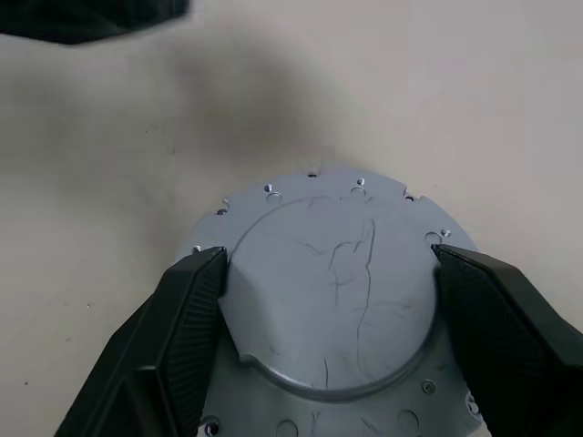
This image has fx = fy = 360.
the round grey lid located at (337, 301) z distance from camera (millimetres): 87
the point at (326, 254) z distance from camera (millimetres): 95
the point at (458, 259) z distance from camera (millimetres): 85
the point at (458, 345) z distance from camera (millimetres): 82
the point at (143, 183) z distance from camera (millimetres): 149
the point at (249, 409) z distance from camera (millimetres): 77
